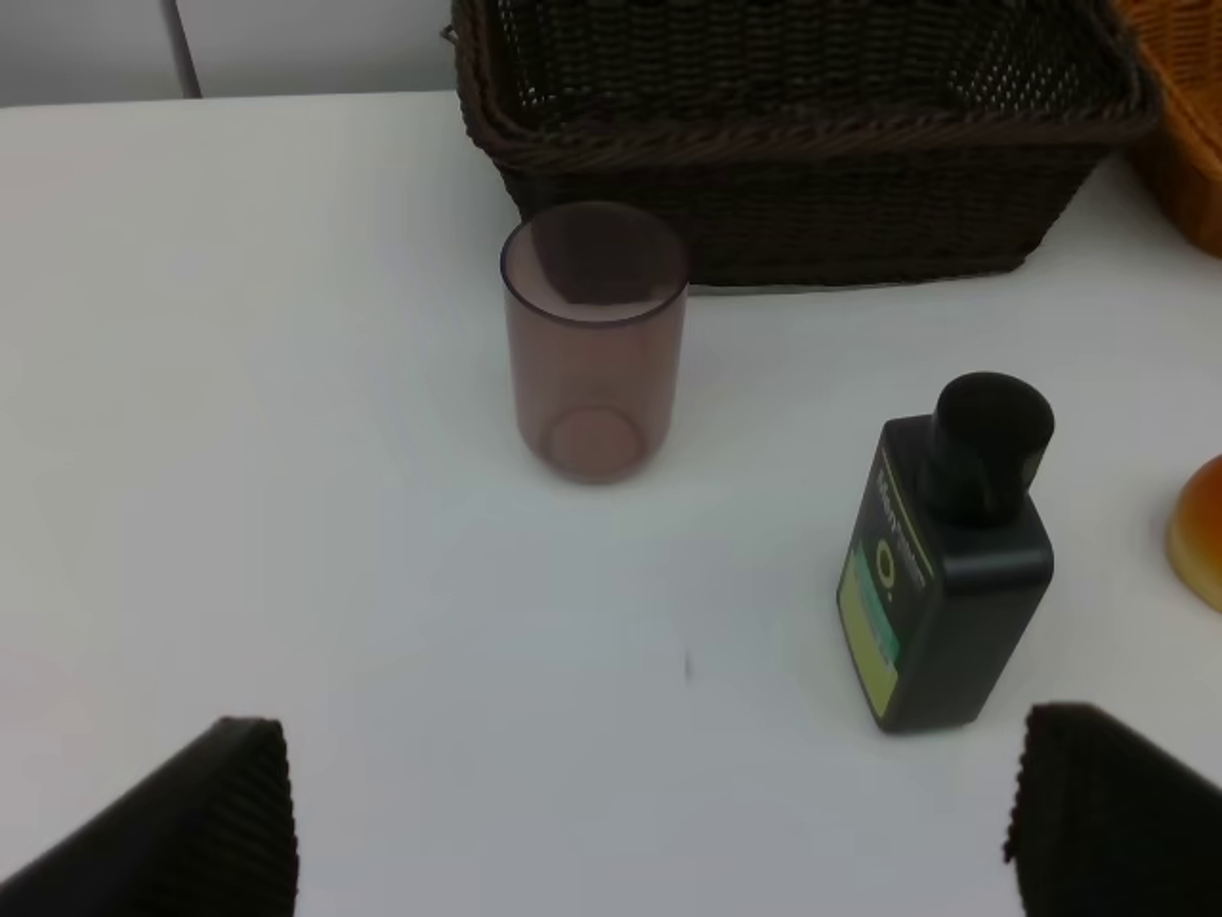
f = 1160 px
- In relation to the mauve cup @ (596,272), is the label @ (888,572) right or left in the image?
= right
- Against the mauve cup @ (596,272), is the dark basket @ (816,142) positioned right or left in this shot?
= right
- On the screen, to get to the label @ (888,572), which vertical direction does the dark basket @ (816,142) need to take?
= down
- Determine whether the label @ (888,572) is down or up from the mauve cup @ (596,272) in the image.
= down
